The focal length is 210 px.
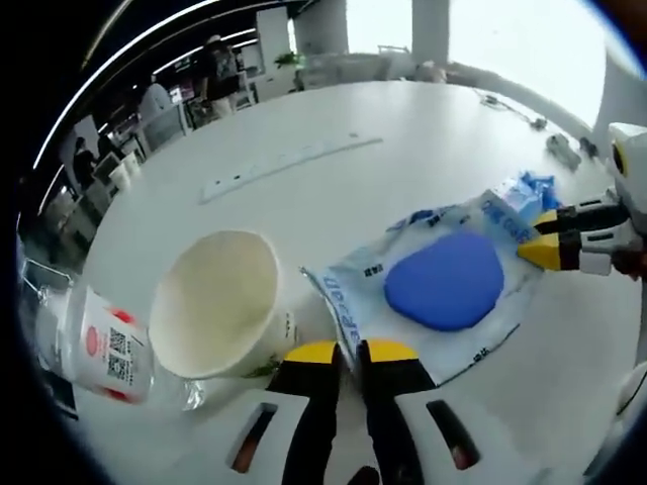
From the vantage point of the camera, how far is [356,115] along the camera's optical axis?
402 millimetres

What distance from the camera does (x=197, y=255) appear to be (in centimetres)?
9.1

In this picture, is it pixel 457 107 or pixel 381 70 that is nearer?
pixel 457 107

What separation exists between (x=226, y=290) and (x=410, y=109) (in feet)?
1.78

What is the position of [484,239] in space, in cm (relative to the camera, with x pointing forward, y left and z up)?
(16.6, -12.8, 0.9)

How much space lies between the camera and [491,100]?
25.28 inches

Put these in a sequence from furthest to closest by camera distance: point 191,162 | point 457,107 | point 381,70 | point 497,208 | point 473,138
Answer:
point 381,70
point 457,107
point 191,162
point 473,138
point 497,208

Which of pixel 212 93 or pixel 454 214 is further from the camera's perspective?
pixel 212 93

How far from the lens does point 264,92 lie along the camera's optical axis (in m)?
2.03

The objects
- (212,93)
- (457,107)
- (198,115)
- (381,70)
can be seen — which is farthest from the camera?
(198,115)

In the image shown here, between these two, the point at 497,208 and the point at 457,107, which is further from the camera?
the point at 457,107

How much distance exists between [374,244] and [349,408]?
0.413ft

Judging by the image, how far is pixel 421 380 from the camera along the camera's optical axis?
6.6cm

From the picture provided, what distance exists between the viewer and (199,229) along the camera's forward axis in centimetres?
21.6

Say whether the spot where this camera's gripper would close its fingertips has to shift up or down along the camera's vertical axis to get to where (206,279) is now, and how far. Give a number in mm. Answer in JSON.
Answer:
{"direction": "up", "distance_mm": 35}

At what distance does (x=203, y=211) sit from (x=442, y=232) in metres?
0.28

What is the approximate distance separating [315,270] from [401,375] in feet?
0.38

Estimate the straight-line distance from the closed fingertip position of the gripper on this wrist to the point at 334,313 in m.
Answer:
0.01

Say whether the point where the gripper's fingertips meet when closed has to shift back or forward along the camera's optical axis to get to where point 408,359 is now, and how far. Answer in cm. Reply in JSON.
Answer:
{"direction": "back", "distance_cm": 4.2}

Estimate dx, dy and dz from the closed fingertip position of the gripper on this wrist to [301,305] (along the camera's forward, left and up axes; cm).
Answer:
(3.0, 2.9, 0.9)

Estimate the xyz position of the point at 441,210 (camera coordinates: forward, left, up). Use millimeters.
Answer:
(194, -95, 38)

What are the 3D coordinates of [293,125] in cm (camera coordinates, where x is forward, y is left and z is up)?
(39.1, 10.7, 26.1)

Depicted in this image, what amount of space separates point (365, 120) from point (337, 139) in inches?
4.40

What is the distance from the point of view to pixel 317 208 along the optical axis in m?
0.22

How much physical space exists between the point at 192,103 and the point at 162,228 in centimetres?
281.5

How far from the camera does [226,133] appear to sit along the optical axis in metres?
0.44

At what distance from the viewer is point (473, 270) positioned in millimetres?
147
